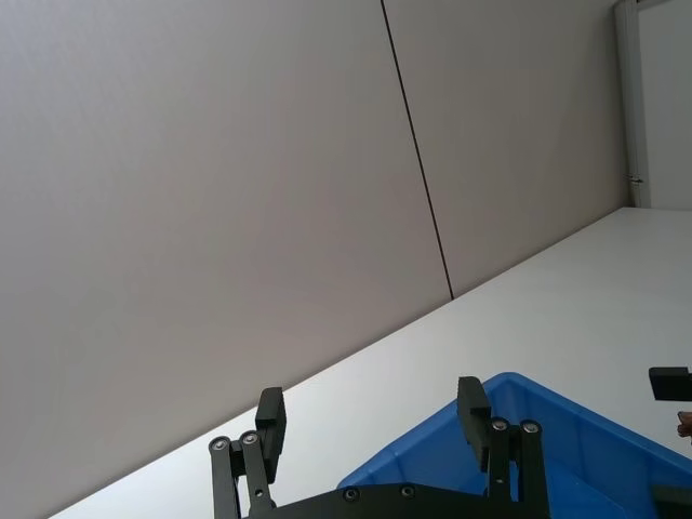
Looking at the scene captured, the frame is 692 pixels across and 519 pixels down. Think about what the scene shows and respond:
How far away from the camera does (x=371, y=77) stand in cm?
54.5

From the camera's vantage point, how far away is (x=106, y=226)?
0.436 meters

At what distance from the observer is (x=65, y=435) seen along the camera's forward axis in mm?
446

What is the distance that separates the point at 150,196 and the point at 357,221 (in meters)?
0.251

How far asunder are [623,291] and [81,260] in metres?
0.643

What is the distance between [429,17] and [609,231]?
1.521ft

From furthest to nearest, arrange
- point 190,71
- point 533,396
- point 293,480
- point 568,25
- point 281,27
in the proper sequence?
1. point 568,25
2. point 281,27
3. point 190,71
4. point 293,480
5. point 533,396

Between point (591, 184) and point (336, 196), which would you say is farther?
point (591, 184)

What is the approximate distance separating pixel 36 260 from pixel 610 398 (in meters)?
0.564

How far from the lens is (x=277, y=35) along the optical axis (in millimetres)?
488

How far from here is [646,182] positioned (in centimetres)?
73.7

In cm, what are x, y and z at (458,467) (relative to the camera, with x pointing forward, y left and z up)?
(33.8, -8.9, -17.1)

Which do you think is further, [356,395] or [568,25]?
[568,25]

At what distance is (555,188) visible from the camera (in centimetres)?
71.4

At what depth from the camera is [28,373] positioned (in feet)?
1.382

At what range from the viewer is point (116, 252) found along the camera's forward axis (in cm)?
44.2

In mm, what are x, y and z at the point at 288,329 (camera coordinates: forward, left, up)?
(547, 77, -97)

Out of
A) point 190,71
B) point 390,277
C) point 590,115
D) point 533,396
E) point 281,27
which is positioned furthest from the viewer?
point 590,115

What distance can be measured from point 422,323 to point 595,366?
0.230m

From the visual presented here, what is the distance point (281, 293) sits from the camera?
0.536 m

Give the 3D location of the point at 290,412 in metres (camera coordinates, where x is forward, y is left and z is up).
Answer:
(0.506, 0.069, -0.190)

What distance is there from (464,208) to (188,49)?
422 mm

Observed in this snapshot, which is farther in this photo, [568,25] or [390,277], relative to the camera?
[568,25]
